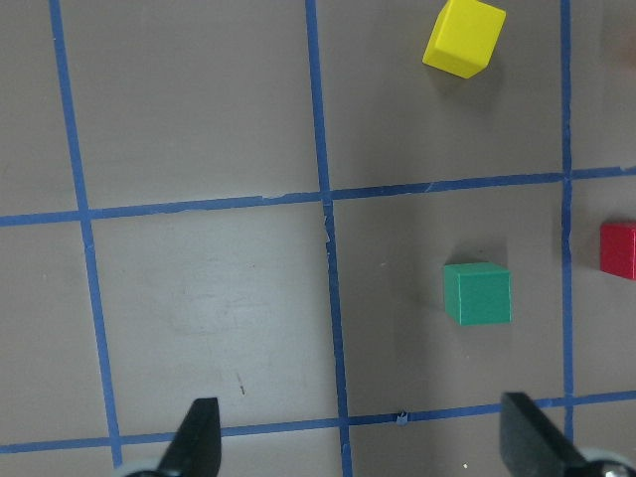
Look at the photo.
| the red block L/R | right |
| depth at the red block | 44.2 cm |
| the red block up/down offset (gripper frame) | 3.1 cm up |
